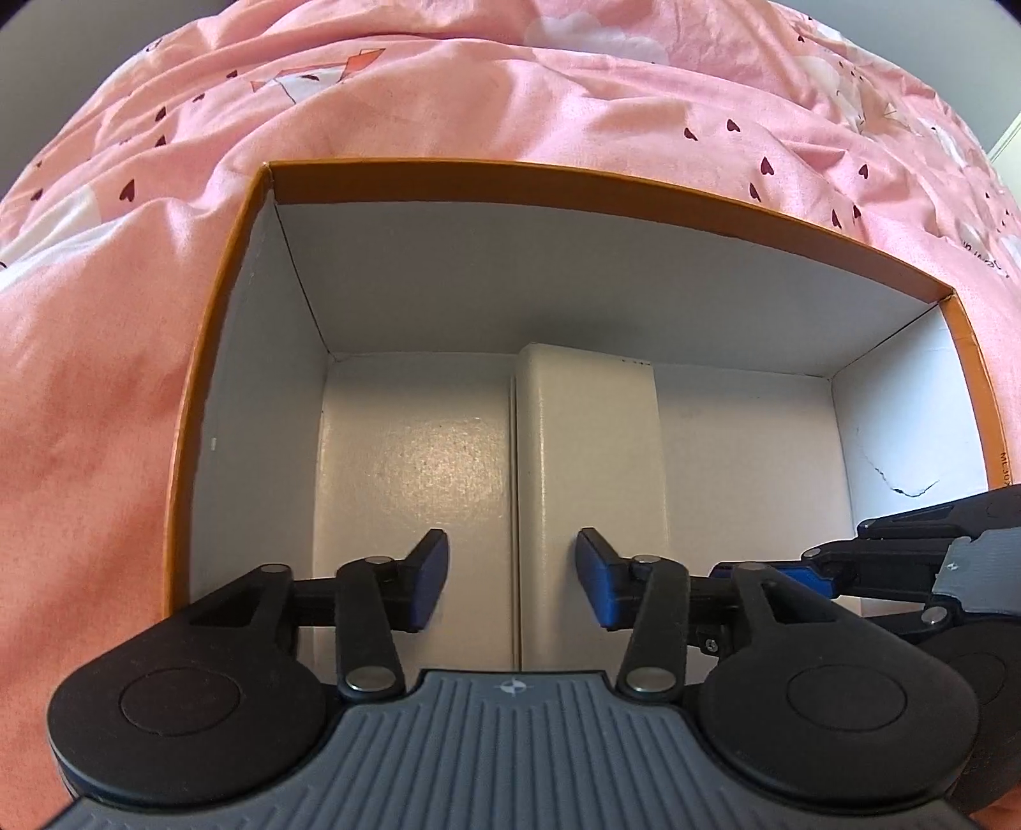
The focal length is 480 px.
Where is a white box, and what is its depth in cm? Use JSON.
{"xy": [588, 486], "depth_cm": 16.9}
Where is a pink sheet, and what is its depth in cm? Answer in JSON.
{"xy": [447, 96], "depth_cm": 23.6}
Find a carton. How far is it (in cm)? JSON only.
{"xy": [575, 186], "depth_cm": 12.3}
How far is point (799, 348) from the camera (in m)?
0.215
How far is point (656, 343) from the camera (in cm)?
21.3
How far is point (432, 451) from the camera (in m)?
0.197
